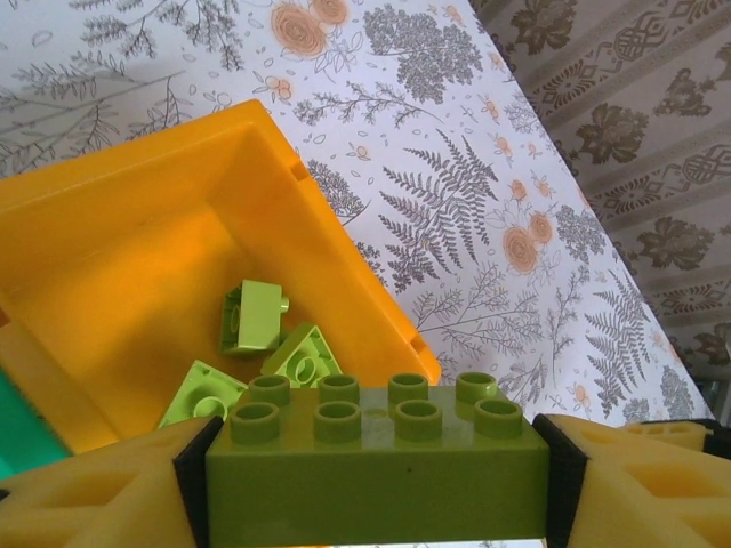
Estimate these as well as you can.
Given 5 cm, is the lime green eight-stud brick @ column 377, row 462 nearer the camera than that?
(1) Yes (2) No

2

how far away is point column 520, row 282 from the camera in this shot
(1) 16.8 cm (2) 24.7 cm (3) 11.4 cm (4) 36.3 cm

4

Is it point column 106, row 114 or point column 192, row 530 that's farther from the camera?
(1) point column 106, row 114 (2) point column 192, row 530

1

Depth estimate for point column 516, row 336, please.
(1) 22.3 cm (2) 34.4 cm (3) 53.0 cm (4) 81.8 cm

2

